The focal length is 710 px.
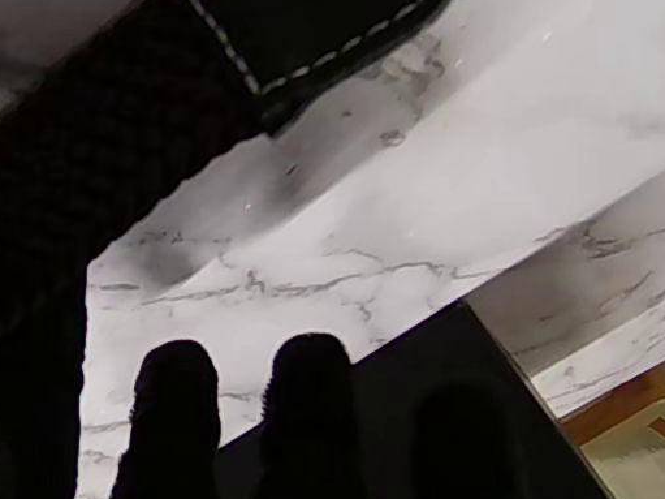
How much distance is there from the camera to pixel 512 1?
15.6 cm

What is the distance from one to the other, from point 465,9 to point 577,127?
0.072 metres

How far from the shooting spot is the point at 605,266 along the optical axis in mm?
313

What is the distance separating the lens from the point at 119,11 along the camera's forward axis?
0.343 ft

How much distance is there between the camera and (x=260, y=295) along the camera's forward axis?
0.200 m

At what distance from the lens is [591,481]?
0.242 metres

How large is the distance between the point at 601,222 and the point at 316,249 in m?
0.123

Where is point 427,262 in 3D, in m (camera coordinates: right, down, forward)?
(0.027, 0.004, 0.234)

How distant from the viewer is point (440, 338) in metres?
0.269

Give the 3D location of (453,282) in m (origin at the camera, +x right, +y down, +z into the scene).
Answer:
(0.038, 0.011, 0.257)

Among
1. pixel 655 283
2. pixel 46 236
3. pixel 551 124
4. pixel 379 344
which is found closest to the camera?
pixel 46 236

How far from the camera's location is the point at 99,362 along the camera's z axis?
0.609ft

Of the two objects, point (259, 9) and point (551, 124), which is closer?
point (259, 9)

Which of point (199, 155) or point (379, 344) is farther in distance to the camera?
point (379, 344)

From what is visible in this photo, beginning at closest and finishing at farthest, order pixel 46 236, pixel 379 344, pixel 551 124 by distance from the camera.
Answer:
pixel 46 236, pixel 551 124, pixel 379 344

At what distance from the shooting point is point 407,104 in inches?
6.49

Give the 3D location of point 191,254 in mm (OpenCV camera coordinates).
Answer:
(-34, 1, 169)

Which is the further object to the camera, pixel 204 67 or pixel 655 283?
pixel 655 283

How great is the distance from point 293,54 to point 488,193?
119mm

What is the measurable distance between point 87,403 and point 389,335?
113mm

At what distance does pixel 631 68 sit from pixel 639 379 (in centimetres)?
50.8

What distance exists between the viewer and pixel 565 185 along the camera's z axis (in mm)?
237

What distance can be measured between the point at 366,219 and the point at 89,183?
10.3 cm
